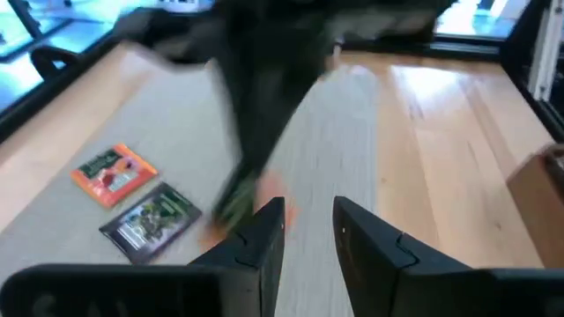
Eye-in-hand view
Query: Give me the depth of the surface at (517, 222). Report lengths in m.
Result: 0.294
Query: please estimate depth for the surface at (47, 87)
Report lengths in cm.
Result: 42.6
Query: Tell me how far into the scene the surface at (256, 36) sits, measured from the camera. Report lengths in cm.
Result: 15.6
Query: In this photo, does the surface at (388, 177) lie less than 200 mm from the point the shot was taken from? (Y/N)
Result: N
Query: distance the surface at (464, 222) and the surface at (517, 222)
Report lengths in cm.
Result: 5.4
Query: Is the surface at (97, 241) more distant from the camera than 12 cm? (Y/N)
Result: Y
